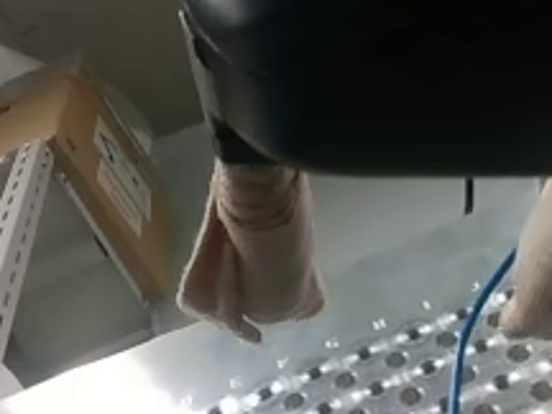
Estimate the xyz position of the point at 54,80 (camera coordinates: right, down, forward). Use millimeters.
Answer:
(-458, -263, 1726)

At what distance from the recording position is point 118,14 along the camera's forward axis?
226.0cm

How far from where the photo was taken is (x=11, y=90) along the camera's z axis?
1761mm

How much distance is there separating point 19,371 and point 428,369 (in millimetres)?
1298

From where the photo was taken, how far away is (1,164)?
138.9cm

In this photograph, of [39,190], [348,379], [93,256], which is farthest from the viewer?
[93,256]

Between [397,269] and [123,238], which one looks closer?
[397,269]

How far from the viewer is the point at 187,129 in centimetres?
244.1

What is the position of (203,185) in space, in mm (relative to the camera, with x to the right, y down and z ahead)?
(-190, -56, 2096)

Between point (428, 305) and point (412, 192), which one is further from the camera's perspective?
point (412, 192)

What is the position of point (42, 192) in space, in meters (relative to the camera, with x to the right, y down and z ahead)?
(-0.365, -0.020, 1.291)

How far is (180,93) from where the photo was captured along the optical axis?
7.908ft

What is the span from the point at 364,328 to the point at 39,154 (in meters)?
1.155

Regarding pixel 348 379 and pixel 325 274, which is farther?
pixel 325 274

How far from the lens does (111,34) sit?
2279mm

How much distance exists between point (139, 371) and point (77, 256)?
124.9 cm

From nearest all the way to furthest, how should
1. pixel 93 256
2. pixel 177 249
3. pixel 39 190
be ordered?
pixel 39 190 → pixel 93 256 → pixel 177 249

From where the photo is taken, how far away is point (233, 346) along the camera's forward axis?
321 millimetres

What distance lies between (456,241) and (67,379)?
0.177 metres

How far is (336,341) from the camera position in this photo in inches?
11.78

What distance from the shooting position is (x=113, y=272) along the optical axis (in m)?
1.563

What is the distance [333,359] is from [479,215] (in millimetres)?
96

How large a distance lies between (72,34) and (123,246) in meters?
0.923
